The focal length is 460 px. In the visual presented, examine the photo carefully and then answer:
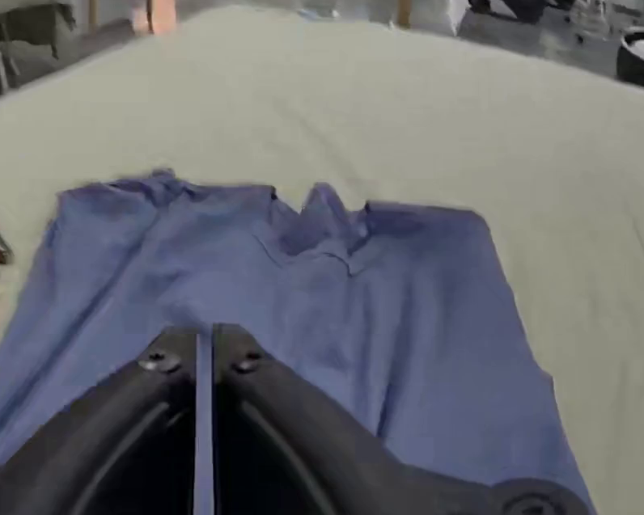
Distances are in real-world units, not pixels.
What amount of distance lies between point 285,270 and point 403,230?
4.57 inches

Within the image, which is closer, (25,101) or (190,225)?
(190,225)

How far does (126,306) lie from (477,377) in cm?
24.5

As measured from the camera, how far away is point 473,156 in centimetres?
57.0

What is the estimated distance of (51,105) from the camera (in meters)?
0.56

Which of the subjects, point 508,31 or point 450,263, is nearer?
point 450,263

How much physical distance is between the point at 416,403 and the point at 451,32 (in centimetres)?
314.2

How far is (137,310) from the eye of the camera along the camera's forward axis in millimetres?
302

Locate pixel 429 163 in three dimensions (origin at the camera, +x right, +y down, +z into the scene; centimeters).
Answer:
(13.1, -10.6, 54.7)

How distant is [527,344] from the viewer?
33.5cm

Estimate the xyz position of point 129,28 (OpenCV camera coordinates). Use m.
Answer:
(-1.110, -1.328, 2.285)

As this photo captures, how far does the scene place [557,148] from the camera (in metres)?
0.62

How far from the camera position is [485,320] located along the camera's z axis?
1.124 feet

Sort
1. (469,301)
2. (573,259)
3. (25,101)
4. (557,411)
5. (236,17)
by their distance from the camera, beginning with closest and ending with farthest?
1. (557,411)
2. (469,301)
3. (573,259)
4. (25,101)
5. (236,17)

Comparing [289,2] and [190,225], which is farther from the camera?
[289,2]

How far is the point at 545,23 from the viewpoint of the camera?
3405mm

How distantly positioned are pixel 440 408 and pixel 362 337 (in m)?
0.07

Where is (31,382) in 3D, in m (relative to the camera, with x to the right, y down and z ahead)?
(-0.168, 0.088, 0.241)

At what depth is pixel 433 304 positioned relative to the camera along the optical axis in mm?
353

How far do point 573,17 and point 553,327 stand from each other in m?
4.57

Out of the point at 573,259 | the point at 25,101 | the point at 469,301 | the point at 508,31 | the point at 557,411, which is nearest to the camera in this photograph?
the point at 557,411

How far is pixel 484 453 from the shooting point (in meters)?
0.27

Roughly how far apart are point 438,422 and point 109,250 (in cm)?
26.7
